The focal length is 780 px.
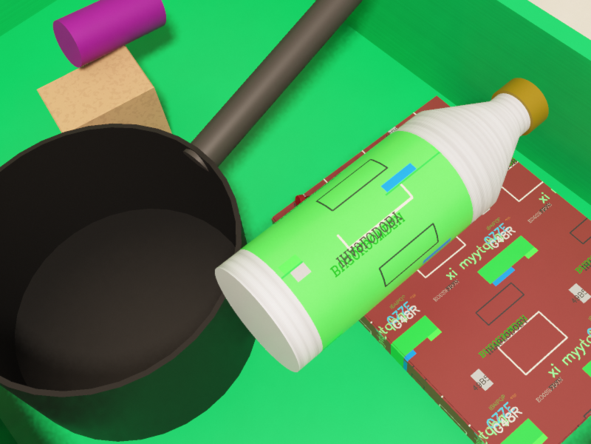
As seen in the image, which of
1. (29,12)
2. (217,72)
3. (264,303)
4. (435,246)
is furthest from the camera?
(29,12)

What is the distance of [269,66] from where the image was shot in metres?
0.472

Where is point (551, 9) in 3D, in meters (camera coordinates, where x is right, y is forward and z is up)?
(0.202, 0.619, 0.167)

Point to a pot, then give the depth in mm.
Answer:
[133,261], 532 mm

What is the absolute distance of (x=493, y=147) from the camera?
40.3 centimetres

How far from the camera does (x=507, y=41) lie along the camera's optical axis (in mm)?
484

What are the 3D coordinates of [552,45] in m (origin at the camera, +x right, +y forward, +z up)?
(0.149, 0.455, 0.102)

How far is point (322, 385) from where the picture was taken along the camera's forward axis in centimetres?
48.0

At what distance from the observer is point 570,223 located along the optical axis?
1.637ft

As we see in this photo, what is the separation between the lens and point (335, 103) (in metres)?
0.588

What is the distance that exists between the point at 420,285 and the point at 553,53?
0.158 meters

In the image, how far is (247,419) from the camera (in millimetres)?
474

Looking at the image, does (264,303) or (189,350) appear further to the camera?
(189,350)

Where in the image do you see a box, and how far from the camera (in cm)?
[105, 95], 53.6 cm

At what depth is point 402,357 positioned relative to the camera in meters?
0.467

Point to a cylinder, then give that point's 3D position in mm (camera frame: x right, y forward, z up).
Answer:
[106, 27], at (-128, 531, 131)

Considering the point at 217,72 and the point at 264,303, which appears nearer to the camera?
the point at 264,303

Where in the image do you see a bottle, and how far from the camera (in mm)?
[376,223], 375 mm

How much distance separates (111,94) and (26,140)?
0.104 metres

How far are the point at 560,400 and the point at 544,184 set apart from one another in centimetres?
14.5

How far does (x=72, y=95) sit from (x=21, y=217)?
0.095m
